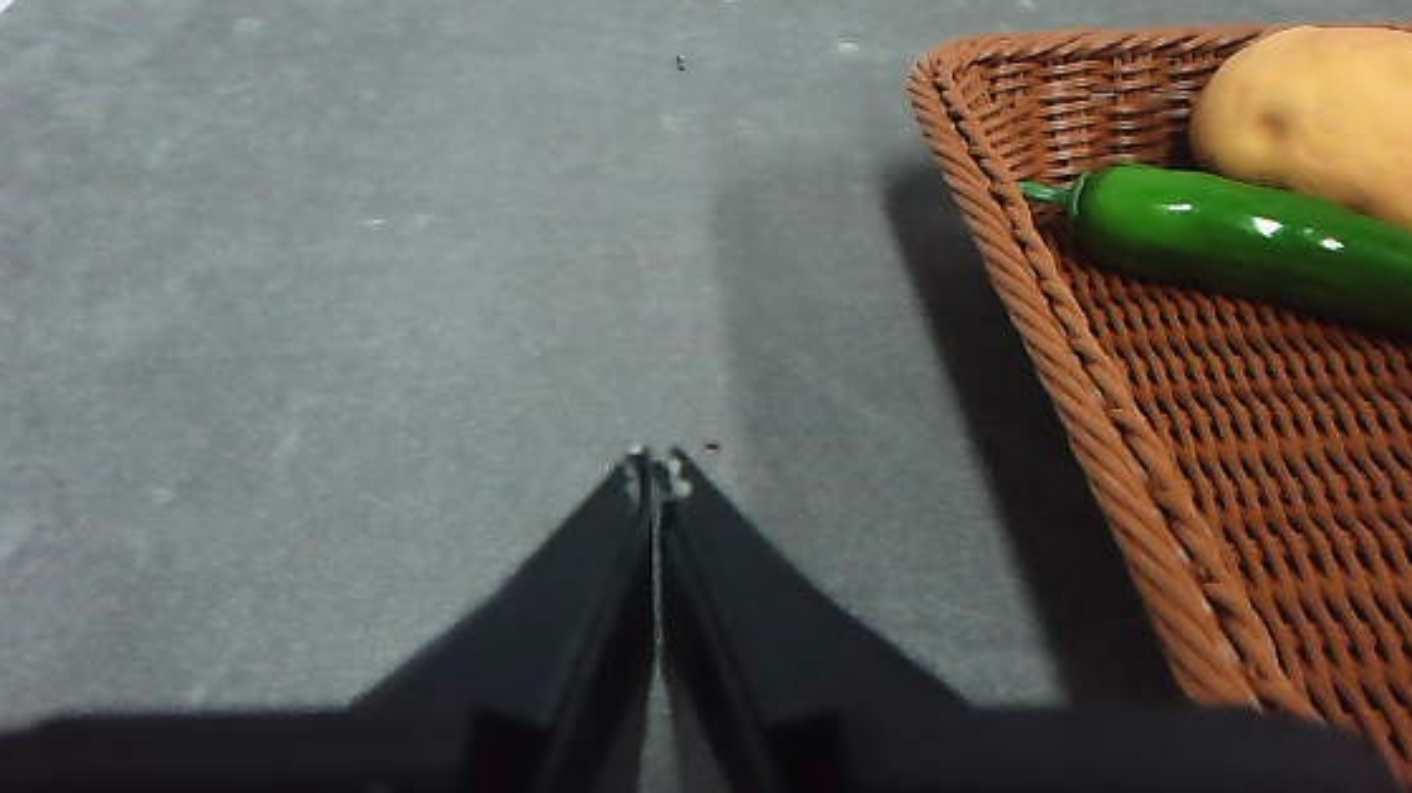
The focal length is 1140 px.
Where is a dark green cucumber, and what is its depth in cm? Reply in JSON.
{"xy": [1256, 238], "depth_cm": 31.2}
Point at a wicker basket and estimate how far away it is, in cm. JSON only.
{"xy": [1092, 385], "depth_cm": 23.2}
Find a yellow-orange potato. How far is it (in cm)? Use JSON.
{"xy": [1329, 114], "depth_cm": 31.3}
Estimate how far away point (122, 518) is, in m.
0.288
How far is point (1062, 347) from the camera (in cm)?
24.1
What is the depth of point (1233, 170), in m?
0.332
